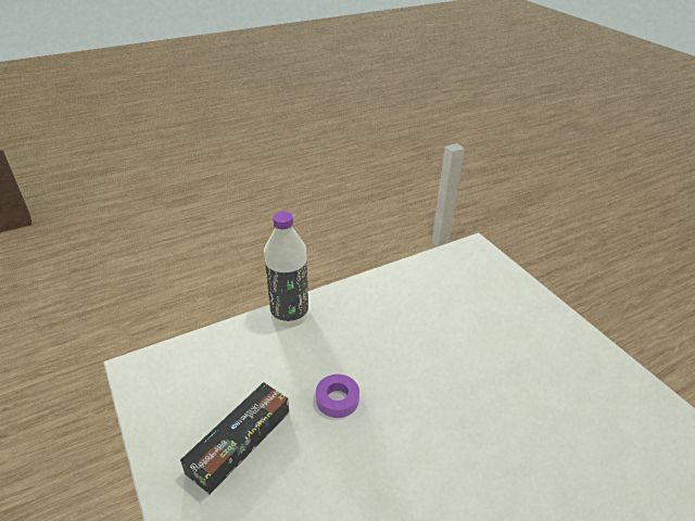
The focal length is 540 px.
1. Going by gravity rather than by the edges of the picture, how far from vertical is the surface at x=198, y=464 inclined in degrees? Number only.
89
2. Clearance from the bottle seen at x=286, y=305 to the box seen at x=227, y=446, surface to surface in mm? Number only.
146
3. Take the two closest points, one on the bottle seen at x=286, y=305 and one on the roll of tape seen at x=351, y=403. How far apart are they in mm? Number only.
135
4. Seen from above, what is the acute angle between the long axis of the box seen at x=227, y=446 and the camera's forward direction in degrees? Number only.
35
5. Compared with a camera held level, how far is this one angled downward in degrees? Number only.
39
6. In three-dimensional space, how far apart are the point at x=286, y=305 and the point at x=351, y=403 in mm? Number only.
202
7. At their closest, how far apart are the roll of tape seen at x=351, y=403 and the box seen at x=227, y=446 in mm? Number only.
42
